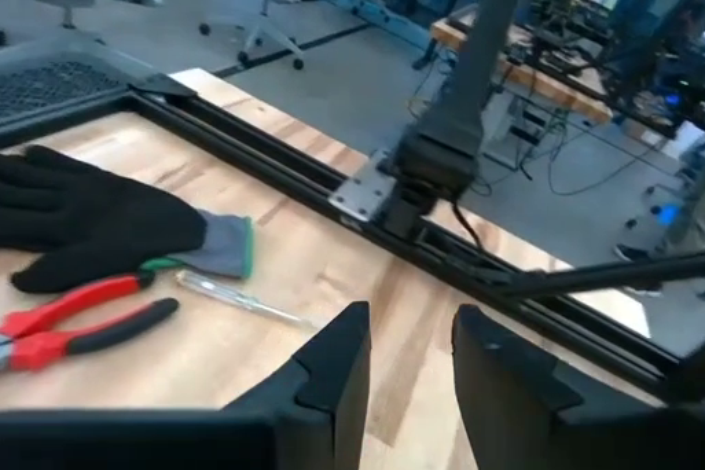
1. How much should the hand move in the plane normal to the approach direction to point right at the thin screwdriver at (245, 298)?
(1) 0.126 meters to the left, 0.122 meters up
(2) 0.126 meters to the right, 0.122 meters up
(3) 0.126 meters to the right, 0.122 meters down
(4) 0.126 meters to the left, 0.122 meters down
(4)
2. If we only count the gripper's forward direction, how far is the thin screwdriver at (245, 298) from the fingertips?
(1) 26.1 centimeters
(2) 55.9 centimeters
(1)
